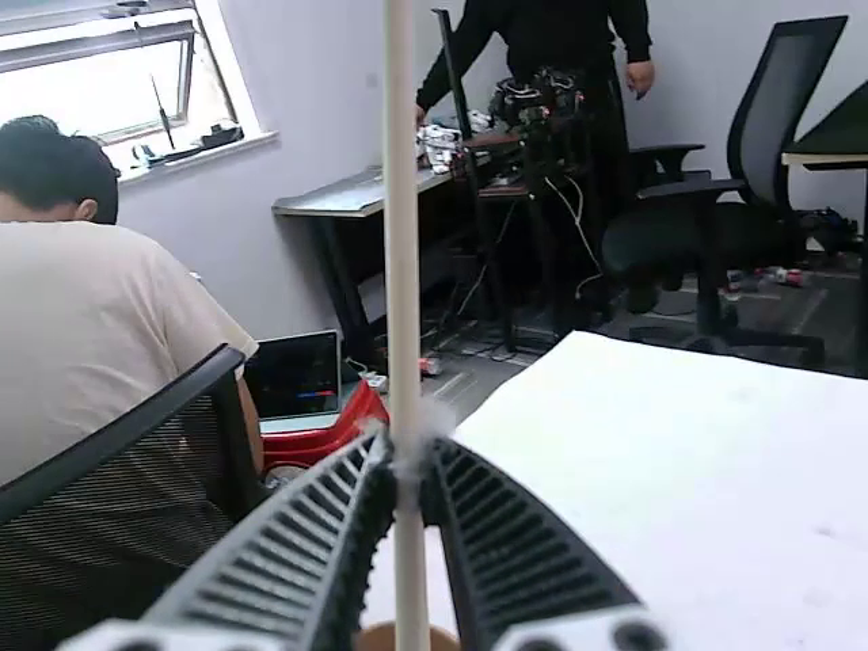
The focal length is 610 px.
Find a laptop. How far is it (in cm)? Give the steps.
Position in the image: (293, 372)
Opposite edges: (289, 338), (300, 431)
Span in pixels = √((300 − 289)² + (431 − 338)²) = 94 px
Physical span ≈ 22.3 cm
Distance from the camera = focal length × physical span / span in pixels = 610 × 22.3 / 94 = 144.7 cm
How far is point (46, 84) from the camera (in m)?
1.80
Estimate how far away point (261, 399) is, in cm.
142.4
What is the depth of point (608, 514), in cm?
50.9
